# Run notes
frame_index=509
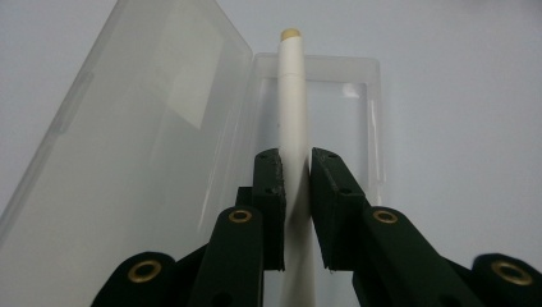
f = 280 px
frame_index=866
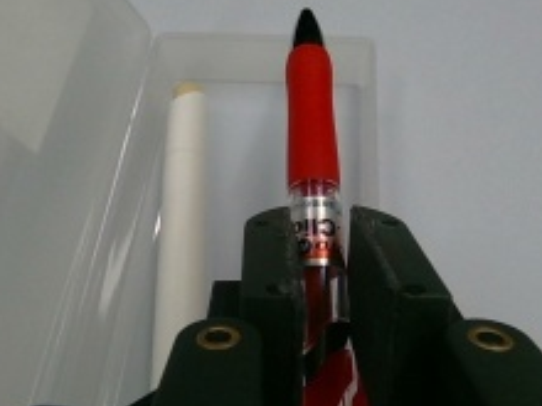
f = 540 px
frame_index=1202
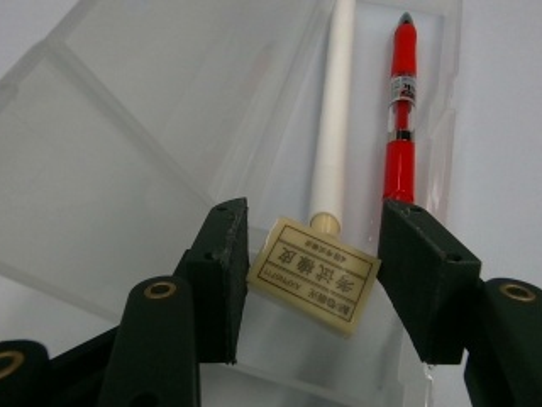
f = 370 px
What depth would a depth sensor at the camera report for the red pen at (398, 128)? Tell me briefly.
I'd estimate 15.3 cm.

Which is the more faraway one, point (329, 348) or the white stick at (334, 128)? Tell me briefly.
The white stick at (334, 128) is further away.

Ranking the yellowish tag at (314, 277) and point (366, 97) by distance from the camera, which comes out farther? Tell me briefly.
Point (366, 97) is further.

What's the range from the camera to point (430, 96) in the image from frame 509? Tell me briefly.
16.7 cm, roughly.

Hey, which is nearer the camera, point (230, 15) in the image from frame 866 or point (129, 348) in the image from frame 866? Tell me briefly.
Point (129, 348) in the image from frame 866 is closer to the camera.

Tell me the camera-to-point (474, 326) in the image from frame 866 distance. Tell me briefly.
Depth: 7.2 cm.

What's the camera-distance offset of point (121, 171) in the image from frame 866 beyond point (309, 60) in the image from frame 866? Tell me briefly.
About 5.1 cm further away.

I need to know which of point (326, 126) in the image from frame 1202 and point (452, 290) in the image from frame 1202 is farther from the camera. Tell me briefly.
My answer is point (326, 126) in the image from frame 1202.

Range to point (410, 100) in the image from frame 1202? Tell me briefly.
It's about 16.2 cm away.

